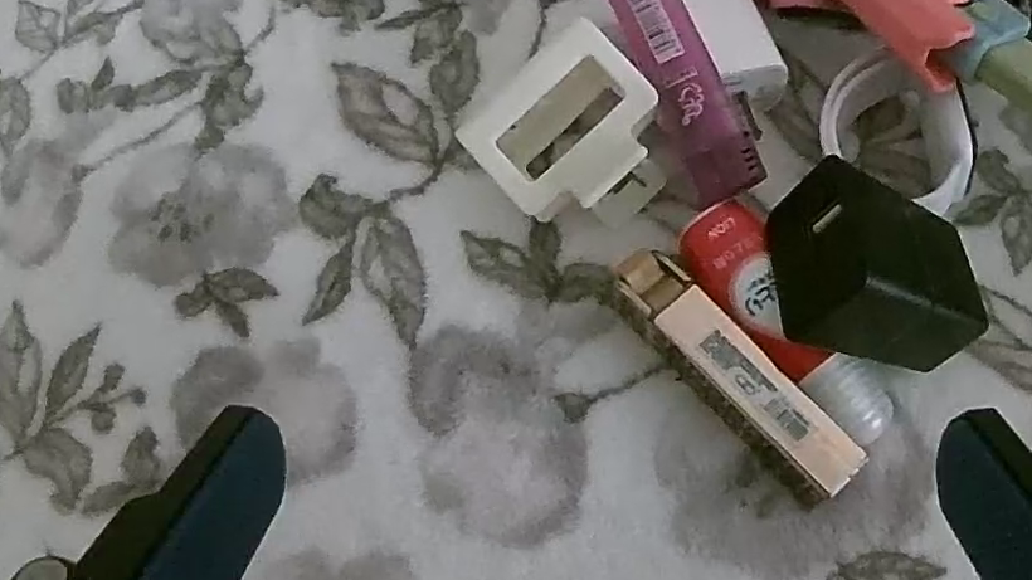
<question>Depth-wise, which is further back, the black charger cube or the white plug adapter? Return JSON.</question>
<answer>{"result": "white plug adapter"}</answer>
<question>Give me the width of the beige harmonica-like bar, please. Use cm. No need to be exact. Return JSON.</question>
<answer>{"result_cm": 2}</answer>
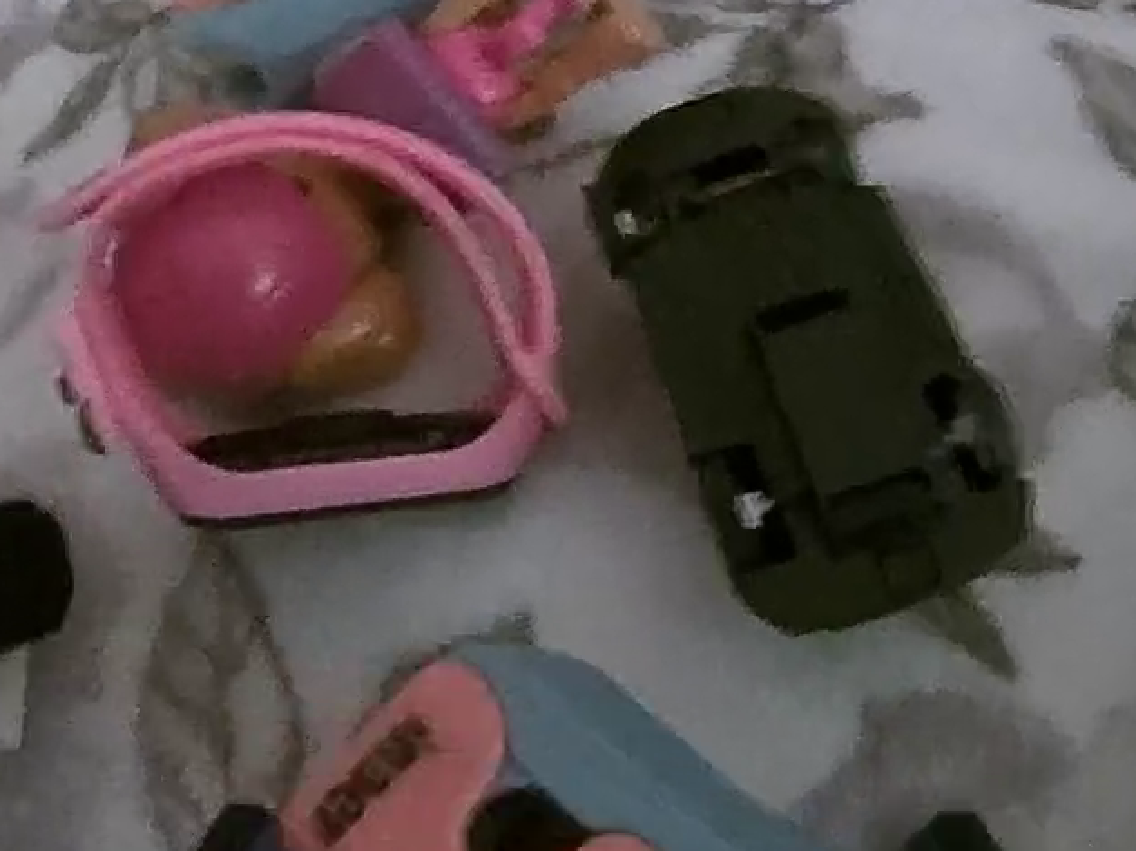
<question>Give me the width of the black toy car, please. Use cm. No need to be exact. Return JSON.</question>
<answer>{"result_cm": 3}</answer>
